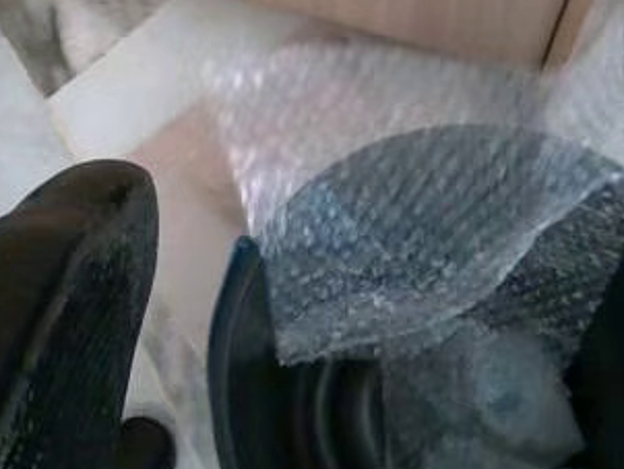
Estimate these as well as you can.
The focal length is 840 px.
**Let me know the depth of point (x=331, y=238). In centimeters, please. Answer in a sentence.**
Relative to the camera, point (x=331, y=238) sits at a depth of 50.7 cm.

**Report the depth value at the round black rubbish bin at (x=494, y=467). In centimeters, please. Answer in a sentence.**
Measured from the camera, the round black rubbish bin at (x=494, y=467) is 67.3 cm away.

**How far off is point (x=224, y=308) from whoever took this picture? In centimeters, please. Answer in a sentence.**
From the lens, point (x=224, y=308) is about 47.6 cm away.

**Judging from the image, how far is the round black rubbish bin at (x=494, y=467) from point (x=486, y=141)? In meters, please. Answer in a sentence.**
The direct distance between the round black rubbish bin at (x=494, y=467) and point (x=486, y=141) works out to 0.307 m.

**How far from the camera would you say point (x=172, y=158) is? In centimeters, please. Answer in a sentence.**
From the lens, point (x=172, y=158) is about 80.1 cm away.

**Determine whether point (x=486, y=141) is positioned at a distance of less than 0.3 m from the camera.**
No.

